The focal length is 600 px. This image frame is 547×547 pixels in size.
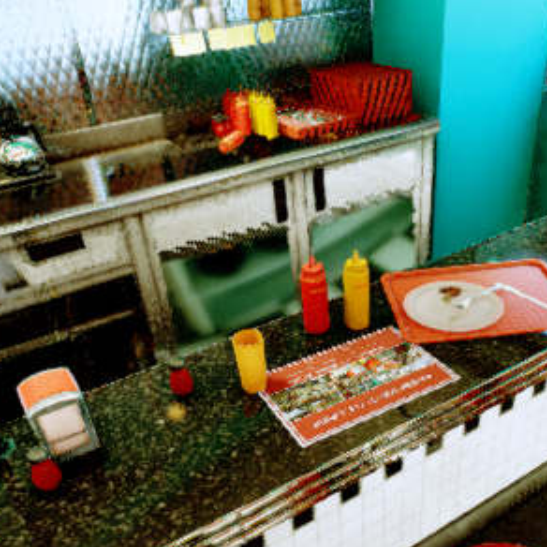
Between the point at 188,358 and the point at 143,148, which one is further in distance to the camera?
the point at 143,148

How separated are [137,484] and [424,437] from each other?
2.29ft

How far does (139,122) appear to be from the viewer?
3.79 m

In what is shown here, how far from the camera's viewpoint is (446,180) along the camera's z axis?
426 cm

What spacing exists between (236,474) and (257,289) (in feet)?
7.65

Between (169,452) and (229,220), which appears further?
(229,220)

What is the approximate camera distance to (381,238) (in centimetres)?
395

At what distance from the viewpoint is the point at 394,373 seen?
5.14 ft

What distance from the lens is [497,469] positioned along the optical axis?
6.96ft

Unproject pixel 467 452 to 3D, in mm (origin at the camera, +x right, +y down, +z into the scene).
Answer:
(674, 621, 1965)

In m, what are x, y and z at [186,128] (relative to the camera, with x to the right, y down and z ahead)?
(-0.52, -0.87, 3.94)

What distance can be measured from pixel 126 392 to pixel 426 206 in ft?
9.58

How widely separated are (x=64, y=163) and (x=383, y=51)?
2.26 m

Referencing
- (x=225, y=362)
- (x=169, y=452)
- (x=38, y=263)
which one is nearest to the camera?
(x=169, y=452)

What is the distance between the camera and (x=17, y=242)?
283 centimetres

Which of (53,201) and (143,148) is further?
(143,148)

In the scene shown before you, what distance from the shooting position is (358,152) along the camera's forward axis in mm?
3592

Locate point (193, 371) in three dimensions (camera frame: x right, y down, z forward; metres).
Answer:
(-0.22, 0.28, 1.67)

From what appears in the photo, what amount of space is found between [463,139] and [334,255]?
1.28 m

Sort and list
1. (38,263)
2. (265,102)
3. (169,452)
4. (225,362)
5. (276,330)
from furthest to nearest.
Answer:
(265,102) → (38,263) → (276,330) → (225,362) → (169,452)

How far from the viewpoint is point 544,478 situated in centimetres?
232

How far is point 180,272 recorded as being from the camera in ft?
10.9

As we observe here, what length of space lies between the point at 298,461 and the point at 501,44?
364 centimetres
